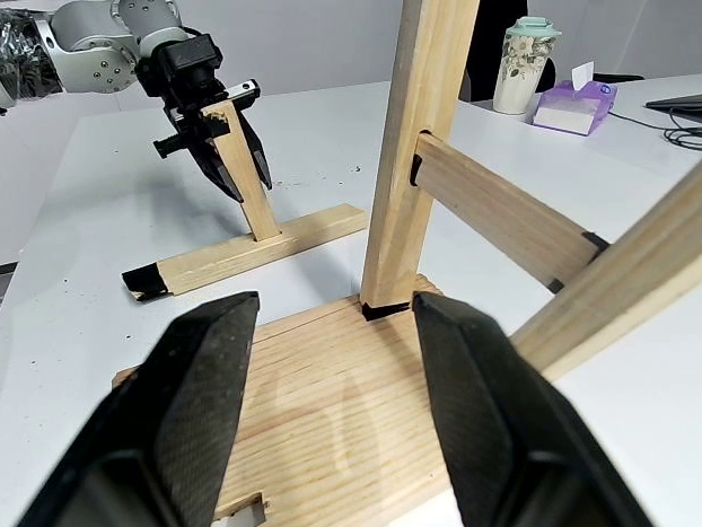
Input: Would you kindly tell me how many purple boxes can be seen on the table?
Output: Just one.
Input: Please tell me the depth of the short pale wooden crossbar @ column 249, row 185 as seen from the camera.
Output: I'd estimate 29.8cm.
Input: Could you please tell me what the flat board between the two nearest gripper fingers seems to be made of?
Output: It seems to be made of pale wood with a visible grain.
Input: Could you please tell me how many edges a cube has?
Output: A cube has twelve edges.
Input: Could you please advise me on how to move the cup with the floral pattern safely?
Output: Grip it gently around the body and keep it upright, in case there is liquid inside.
